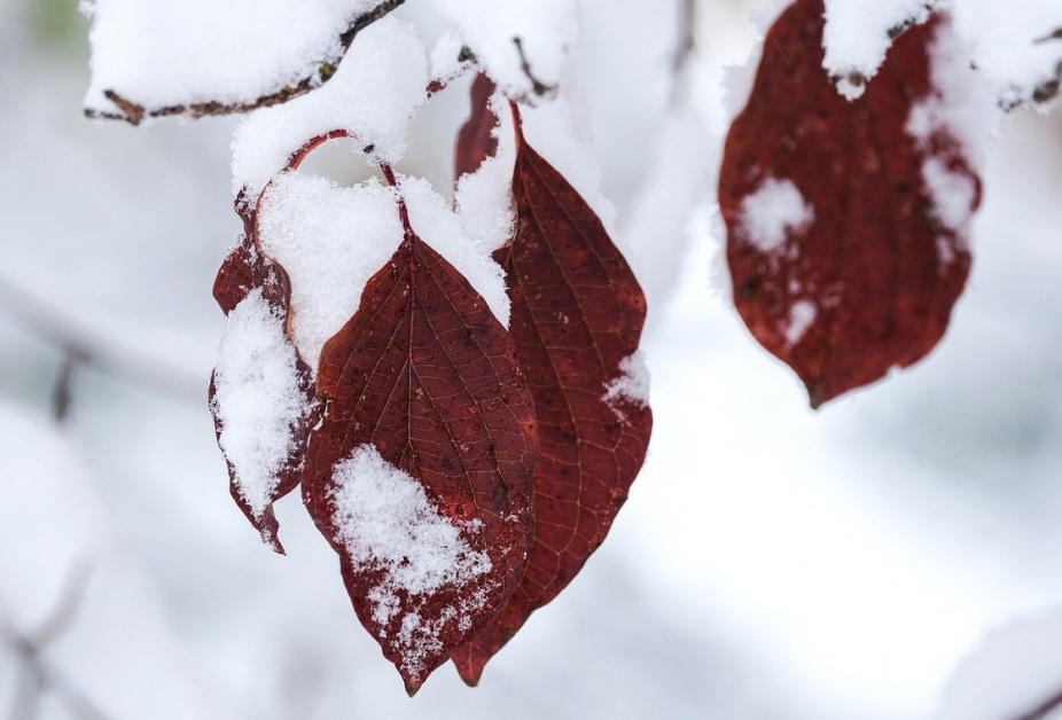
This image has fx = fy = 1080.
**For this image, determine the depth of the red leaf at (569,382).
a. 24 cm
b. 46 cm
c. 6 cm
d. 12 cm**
d.

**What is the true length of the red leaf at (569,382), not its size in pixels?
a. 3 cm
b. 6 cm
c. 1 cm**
b.

